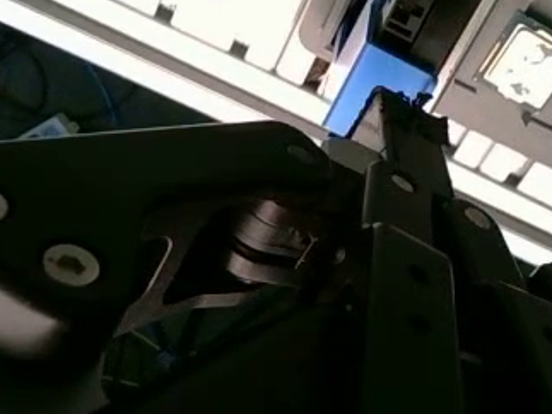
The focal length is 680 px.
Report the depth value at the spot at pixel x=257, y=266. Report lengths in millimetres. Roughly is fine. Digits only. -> 118
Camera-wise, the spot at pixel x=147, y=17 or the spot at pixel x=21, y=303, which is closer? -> spot at pixel x=21, y=303
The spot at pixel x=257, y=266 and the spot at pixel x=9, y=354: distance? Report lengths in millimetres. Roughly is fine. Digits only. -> 48
